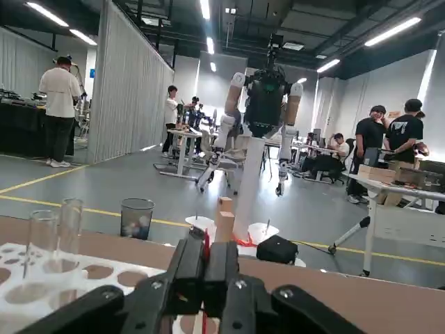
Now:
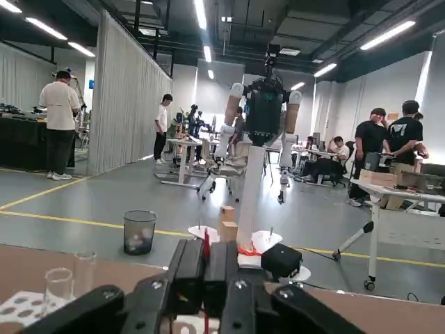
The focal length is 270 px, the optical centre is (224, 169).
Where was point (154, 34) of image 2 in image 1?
[156, 24]
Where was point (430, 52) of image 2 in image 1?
[435, 51]
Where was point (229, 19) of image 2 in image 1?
[233, 10]
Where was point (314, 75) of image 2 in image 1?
[317, 71]
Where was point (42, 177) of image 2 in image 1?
[40, 163]
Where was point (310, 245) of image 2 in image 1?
[306, 239]
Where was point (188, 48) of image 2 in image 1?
[190, 39]
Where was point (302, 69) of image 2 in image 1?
[304, 64]
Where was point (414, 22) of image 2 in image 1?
[419, 19]
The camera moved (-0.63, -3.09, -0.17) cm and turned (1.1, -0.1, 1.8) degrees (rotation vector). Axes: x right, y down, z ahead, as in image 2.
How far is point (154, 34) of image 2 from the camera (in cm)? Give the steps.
Match in image 1: (156, 24)
Lens distortion: small
Without the rotation = (156, 24) rotated by (-1.1, 0.1, -1.8) degrees = (153, 33)
Shift in x = 153 - 154 = -1 px, too small to triangulate
Depth by eye: about 697.4 cm
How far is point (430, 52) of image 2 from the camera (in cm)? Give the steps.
Match in image 1: (435, 51)
Lens distortion: small
Without the rotation = (435, 51) rotated by (-1.1, 0.1, -1.8) degrees = (430, 50)
Shift in y = 50 - 52 = -2 px, too small to triangulate
Depth by eye: about 522.1 cm
